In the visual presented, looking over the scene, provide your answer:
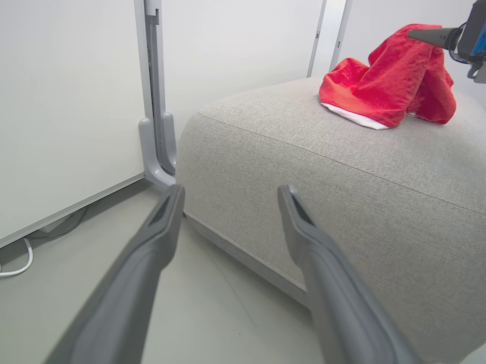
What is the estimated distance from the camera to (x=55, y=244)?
1.935 ft

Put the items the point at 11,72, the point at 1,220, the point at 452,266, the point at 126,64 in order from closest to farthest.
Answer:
the point at 452,266, the point at 11,72, the point at 1,220, the point at 126,64

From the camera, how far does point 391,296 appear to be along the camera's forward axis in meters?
0.31

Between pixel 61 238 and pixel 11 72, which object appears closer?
pixel 11 72

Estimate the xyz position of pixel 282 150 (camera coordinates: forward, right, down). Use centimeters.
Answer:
(36.4, 5.8, -4.7)

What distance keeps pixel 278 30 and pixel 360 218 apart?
39.67 inches

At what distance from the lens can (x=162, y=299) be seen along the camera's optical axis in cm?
49.9

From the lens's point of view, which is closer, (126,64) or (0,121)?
(0,121)

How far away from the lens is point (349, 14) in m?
1.26

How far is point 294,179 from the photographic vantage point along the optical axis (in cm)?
35.0

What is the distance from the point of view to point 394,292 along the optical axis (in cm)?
30.8

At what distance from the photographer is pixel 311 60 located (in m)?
1.42

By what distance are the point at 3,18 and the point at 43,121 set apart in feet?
0.60

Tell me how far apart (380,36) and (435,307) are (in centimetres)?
134.8

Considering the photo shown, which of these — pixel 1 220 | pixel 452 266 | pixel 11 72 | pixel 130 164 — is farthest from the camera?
pixel 130 164

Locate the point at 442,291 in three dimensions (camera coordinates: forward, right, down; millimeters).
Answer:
(274, 224, 124)

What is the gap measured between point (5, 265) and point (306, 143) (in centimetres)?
68.6

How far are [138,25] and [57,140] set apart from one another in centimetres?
32.3

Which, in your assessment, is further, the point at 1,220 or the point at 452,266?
the point at 1,220

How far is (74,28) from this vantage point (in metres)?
0.46

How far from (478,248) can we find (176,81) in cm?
74.3

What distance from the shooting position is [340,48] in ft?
4.40

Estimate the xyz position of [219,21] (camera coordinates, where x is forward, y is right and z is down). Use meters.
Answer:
(0.753, -0.073, -0.506)
